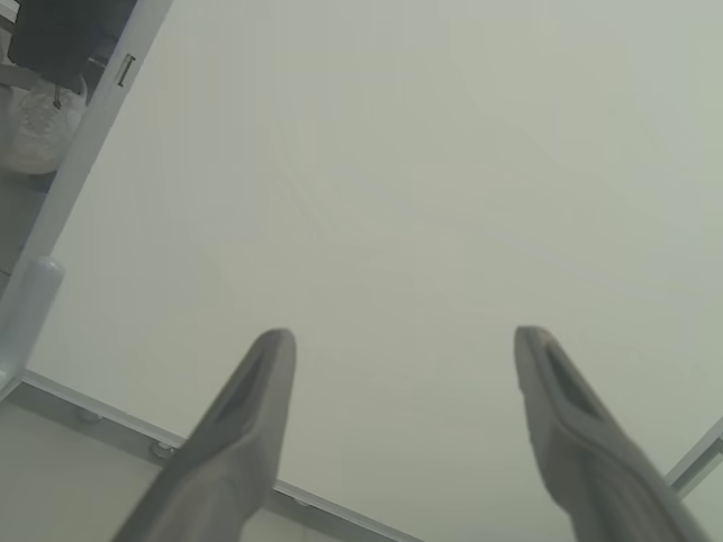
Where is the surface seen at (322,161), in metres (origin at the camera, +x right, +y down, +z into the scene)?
(-0.044, -0.127, 0.644)

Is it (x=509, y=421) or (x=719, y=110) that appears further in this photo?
(x=509, y=421)

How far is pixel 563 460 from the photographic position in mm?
77

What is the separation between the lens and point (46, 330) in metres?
0.727

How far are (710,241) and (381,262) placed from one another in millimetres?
443

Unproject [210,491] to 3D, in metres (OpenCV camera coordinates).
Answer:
(-0.020, 0.030, 0.077)

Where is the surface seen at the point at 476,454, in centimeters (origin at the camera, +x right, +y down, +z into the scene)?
(17.6, 28.2, 83.4)

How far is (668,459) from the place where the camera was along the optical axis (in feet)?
2.799

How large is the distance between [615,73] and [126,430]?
833 millimetres

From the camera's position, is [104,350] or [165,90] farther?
[104,350]

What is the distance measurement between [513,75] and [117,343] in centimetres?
58.9

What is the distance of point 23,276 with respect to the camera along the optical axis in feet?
2.282

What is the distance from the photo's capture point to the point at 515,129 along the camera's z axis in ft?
2.072

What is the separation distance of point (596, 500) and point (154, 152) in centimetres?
64.6

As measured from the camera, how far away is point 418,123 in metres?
0.626

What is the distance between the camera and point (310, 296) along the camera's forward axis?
715 millimetres

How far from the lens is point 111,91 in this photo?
60.7cm

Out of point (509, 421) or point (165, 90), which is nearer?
point (165, 90)

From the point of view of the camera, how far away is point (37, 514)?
2.218 ft

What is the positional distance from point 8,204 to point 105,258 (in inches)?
28.32

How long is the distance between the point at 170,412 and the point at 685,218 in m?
0.739
